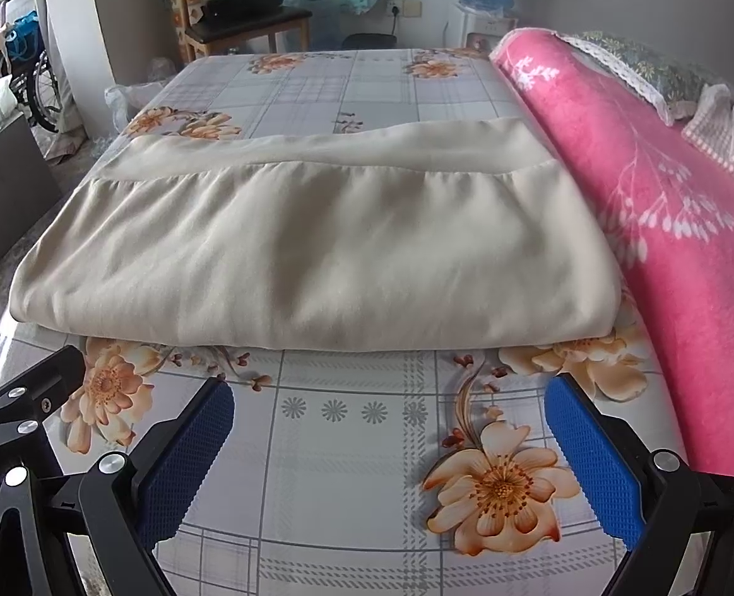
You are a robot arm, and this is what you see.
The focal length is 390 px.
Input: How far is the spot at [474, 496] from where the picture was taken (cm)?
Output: 19.4cm.
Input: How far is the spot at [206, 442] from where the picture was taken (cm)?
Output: 8.8cm.
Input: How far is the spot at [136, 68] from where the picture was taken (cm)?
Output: 123.7cm.
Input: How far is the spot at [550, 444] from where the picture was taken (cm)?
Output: 20.6cm.
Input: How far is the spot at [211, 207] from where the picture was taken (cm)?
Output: 27.9cm.
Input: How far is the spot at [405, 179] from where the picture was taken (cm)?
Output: 29.2cm.
